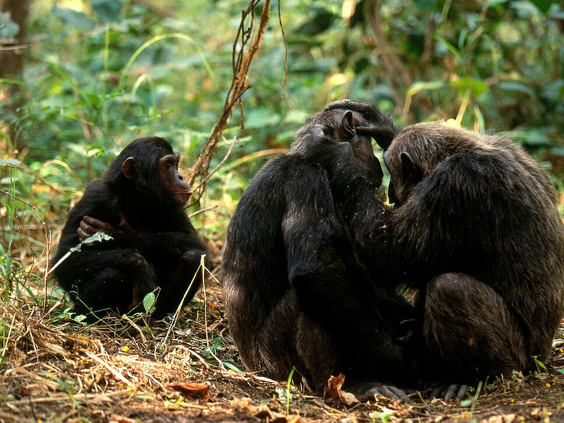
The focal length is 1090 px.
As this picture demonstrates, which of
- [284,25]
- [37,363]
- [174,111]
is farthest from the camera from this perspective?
[284,25]

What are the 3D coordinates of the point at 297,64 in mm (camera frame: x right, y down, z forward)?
(333, -3111, 23138)

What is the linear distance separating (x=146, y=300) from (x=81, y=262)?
107cm

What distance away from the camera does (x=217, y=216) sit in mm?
13727

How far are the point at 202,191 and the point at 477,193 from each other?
5064mm

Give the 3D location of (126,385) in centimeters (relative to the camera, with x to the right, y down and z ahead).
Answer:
(-89, 99, 626)

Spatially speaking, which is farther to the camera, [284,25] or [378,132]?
[284,25]

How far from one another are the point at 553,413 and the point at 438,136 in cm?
270

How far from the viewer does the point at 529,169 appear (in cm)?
820

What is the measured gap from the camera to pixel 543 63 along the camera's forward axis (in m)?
21.0

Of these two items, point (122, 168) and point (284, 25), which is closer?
point (122, 168)

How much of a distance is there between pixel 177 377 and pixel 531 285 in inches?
91.2

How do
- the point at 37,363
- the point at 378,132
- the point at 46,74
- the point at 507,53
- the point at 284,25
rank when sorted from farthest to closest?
the point at 284,25 > the point at 507,53 > the point at 46,74 > the point at 378,132 > the point at 37,363

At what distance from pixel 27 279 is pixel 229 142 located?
2.45 m

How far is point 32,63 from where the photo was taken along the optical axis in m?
25.0

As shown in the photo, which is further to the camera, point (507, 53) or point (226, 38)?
point (226, 38)

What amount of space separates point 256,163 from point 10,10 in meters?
4.22

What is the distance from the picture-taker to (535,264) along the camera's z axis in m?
6.96

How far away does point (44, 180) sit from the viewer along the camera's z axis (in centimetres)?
1190

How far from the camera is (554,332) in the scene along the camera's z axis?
7.32 metres

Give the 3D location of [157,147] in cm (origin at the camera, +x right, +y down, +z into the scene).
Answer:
(-110, -57, 969)

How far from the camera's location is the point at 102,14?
54.7 feet

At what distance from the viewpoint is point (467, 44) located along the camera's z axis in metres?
18.9
